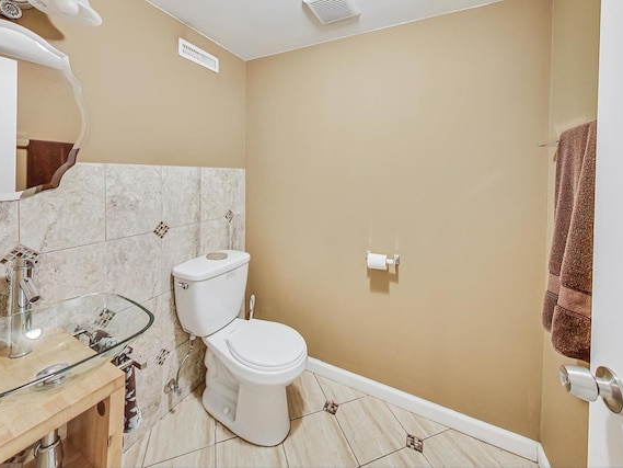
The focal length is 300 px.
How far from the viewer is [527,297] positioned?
4.76 feet

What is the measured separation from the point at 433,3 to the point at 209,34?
1195mm

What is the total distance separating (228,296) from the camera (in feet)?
5.59

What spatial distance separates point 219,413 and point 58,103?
1.62m

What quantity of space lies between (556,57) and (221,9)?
60.2 inches

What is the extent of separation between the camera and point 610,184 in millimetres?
521

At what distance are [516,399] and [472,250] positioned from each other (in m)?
0.75

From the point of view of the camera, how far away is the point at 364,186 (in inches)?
69.8

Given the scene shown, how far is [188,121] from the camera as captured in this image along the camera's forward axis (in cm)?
168

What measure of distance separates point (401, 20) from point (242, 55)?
3.34ft

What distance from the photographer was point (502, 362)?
1.52 meters

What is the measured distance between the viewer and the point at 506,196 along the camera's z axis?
146cm

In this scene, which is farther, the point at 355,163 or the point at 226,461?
the point at 355,163

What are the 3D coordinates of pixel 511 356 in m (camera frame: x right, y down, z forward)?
(0.97, 0.59, 1.50)

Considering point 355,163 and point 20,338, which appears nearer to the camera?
point 20,338

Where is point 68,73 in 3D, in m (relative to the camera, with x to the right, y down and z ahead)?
(-0.92, -0.60, 1.12)

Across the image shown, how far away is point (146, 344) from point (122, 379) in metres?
0.58

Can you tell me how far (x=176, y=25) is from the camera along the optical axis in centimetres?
157

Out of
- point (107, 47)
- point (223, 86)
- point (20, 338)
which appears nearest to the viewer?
point (20, 338)

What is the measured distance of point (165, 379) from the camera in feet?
5.33

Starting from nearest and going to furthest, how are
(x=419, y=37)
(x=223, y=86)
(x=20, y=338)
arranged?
(x=20, y=338)
(x=419, y=37)
(x=223, y=86)

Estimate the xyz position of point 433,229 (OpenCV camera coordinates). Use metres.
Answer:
(0.64, -0.02, 1.62)

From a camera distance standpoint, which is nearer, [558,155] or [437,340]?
[558,155]
